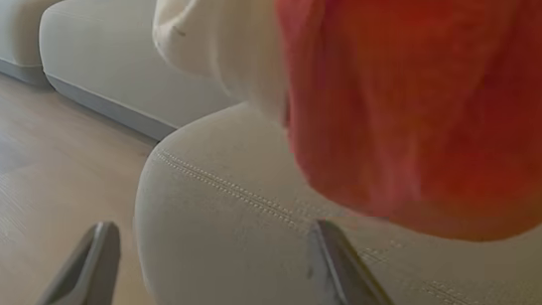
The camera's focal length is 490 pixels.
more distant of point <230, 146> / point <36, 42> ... Point <36, 42>
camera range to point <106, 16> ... 4 feet
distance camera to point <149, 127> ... 4 feet
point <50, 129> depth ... 5 feet
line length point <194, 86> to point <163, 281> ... 2 feet
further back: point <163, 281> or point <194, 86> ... Point <194, 86>
